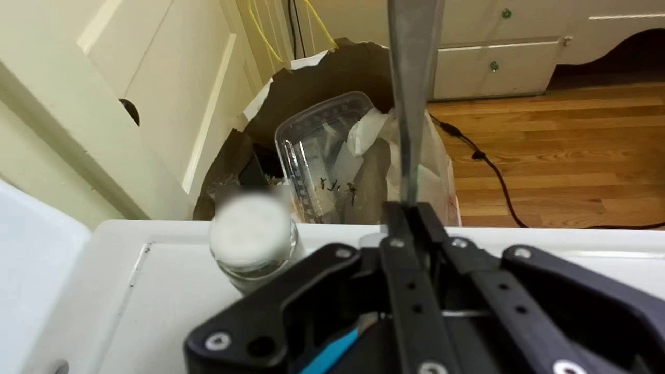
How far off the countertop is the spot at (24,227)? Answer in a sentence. Measured up from the countertop, the spot at (24,227) is at 3.5cm.
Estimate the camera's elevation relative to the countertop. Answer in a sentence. The camera is 24.2cm above the countertop.
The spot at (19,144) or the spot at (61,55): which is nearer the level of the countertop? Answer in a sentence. Of the spot at (19,144) and the spot at (61,55), the spot at (19,144) is lower.
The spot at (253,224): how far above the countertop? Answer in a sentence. The spot at (253,224) is 9.0cm above the countertop.
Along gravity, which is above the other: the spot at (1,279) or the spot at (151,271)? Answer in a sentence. Of the spot at (1,279) and the spot at (151,271), the spot at (1,279) is higher.
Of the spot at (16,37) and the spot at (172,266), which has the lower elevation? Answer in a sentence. Of the spot at (16,37) and the spot at (172,266), the spot at (172,266) is lower.
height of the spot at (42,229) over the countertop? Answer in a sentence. Relative to the countertop, the height of the spot at (42,229) is 2.4cm.
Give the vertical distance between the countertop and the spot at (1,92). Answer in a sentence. The spot at (1,92) is 6.2cm above the countertop.
